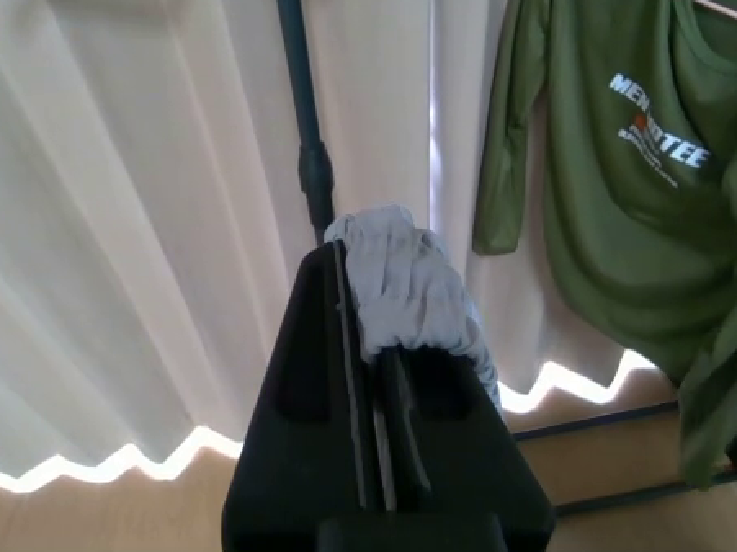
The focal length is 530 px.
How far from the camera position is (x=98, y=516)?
1183 mm

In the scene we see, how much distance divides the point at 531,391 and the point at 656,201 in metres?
0.69

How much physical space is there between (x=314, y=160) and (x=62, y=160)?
38.4 cm

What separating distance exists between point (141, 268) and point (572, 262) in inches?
25.86

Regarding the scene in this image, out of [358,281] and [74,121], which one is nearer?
[358,281]

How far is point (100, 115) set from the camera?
0.60 meters

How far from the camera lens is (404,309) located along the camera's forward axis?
0.10 meters

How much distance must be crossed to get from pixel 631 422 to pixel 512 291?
1.571ft

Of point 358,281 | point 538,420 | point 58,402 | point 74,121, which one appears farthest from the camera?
point 538,420

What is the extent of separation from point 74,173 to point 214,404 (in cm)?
59.6

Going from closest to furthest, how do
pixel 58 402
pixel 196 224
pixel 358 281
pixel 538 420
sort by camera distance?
1. pixel 358 281
2. pixel 196 224
3. pixel 58 402
4. pixel 538 420

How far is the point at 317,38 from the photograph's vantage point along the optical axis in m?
0.67

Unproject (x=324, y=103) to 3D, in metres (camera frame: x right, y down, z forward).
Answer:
(-0.063, -0.234, 0.728)

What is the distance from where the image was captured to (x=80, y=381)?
3.158ft

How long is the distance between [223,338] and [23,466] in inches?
27.26

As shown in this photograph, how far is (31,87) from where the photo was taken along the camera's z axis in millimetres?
592

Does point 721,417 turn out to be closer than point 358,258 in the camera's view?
No

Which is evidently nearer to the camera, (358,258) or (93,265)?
(358,258)

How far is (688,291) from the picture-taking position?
28.68 inches

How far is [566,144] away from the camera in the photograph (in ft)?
2.33

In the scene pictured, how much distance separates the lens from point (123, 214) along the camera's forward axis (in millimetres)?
722

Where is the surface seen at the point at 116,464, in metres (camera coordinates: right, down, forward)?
(-0.612, 0.458, 1.234)

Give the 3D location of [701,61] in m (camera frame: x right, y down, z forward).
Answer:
(0.327, -0.213, 0.567)
